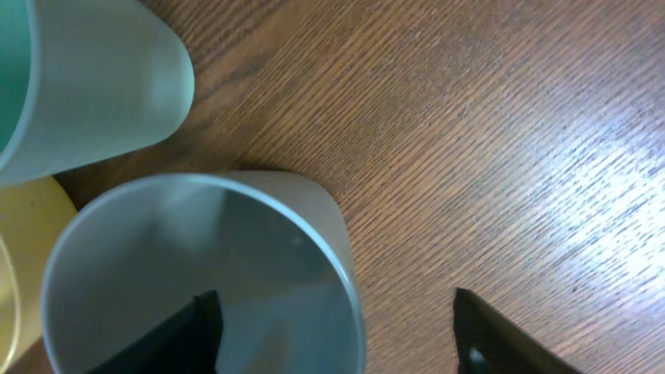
Question: remaining fingertip advance to the yellow bowl located at (37, 211)? No need to be exact.
Answer: 5 cm.

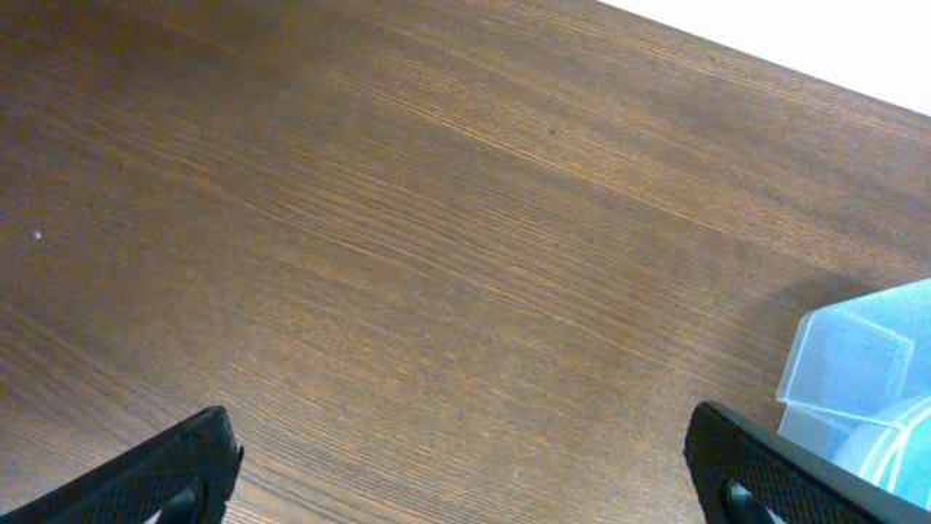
Question: remaining fingertip advance to the container located at (854, 386)? No need to be exact.
Answer: 17 cm.

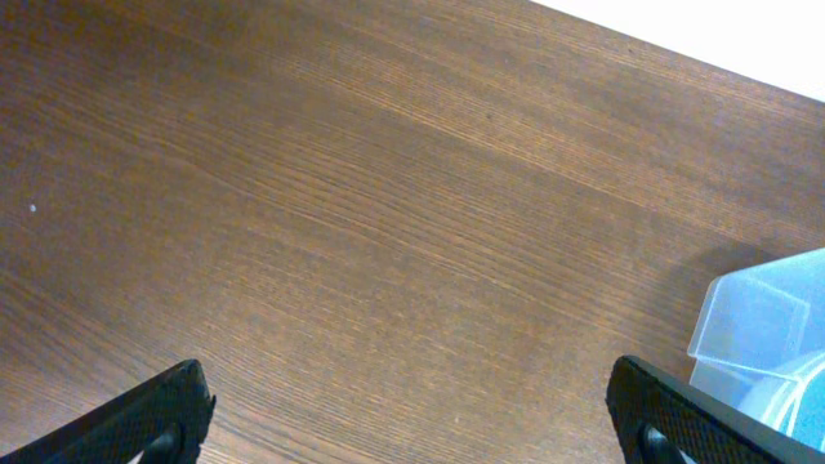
Question: remaining fingertip advance to the container located at (757, 342)? No need to be exact.
Answer: 17 cm.

